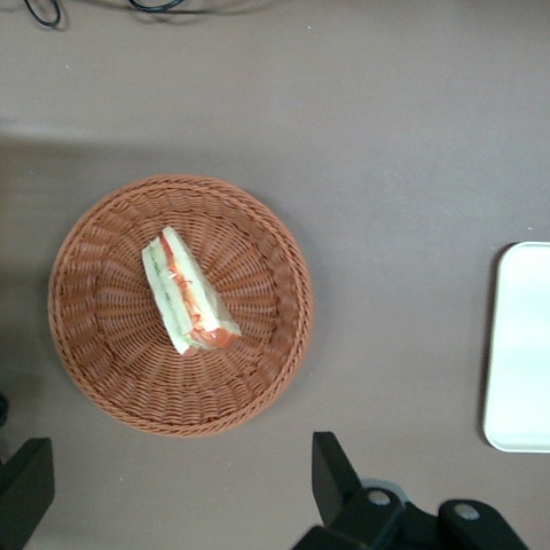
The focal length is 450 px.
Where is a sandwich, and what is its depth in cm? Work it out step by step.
Pixel: (196, 317)
Opposite edges: (159, 310), (207, 280)
Size in the image = sqrt((207 - 159)^2 + (310 - 280)^2) = 57 px
Real size: about 5.7 cm
Depth = focal length * real size / size in the image = 450 * 5.7 / 57 = 45.0 cm
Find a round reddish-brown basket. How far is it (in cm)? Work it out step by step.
Pixel: (117, 352)
Opposite edges: (48, 305), (312, 305)
Size in the image = 312 - 48 = 264 px
Real size: about 29.0 cm
Depth = focal length * real size / size in the image = 450 * 29.0 / 264 = 49.4 cm
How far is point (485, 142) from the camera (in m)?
0.527
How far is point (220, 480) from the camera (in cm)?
57.0
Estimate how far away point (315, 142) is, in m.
0.526
